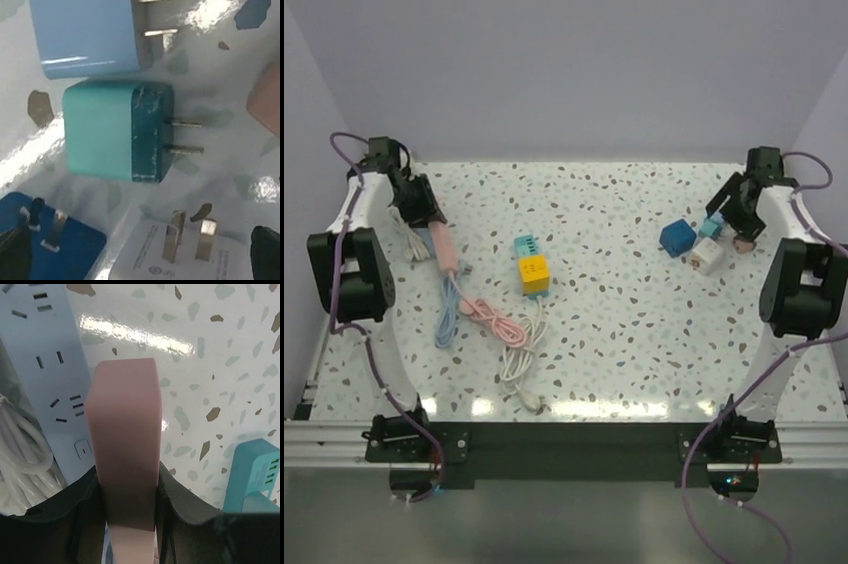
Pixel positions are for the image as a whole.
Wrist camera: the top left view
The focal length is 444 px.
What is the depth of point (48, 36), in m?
0.18
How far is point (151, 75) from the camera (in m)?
0.20
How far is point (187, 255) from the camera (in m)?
0.20
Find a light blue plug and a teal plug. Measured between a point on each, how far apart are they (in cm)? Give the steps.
Light blue plug: pixel (84, 20), depth: about 17.2 cm
Teal plug: pixel (112, 129), depth: about 18.4 cm
Gap in the image plane: about 4.2 cm
Depth gap = 18.4 - 17.2 = 1.2 cm
Distance = sqrt(gap in the image plane^2 + depth gap^2) = sqrt(4.2^2 + 1.2^2) = 4.4 cm
